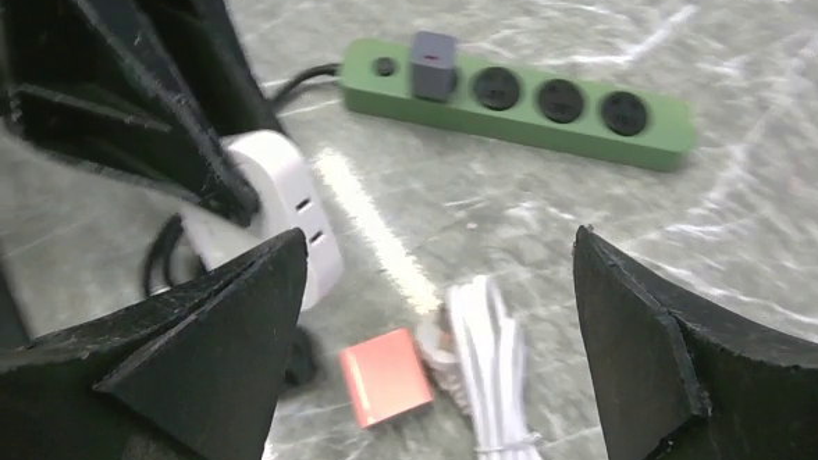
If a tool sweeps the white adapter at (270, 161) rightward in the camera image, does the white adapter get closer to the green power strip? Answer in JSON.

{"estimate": "yes"}

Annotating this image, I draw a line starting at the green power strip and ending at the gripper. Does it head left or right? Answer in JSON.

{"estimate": "left"}

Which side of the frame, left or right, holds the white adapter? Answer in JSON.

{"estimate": "left"}

